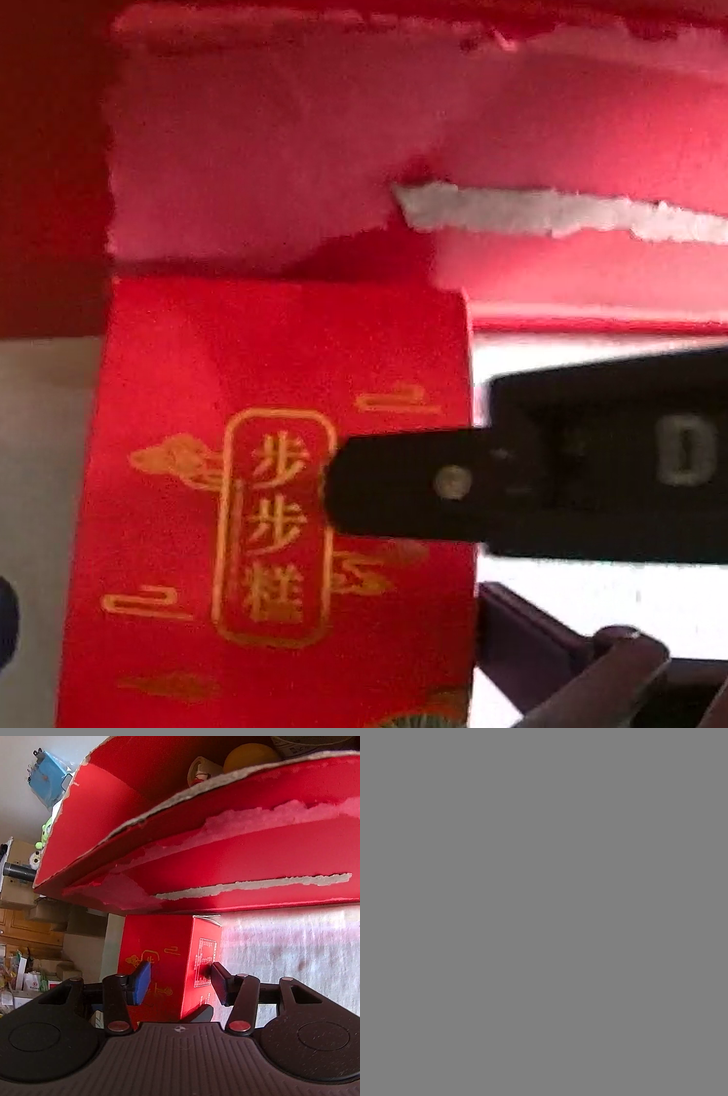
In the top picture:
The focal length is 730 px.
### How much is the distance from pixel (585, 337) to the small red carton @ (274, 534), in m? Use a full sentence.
Pixel (585, 337) and the small red carton @ (274, 534) sit about 0.12 m from each other.

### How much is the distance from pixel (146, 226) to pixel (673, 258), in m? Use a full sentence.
Pixel (146, 226) and pixel (673, 258) sit about 0.13 m from each other.

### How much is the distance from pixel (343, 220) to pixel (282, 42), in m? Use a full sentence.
Pixel (343, 220) and pixel (282, 42) sit about 0.05 m from each other.

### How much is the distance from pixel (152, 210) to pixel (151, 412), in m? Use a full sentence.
Pixel (152, 210) and pixel (151, 412) sit about 0.04 m from each other.

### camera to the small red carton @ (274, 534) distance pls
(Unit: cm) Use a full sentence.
The small red carton @ (274, 534) sits 14 cm from the camera.

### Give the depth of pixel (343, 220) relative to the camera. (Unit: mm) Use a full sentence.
The camera sees pixel (343, 220) at a depth of 148 mm.

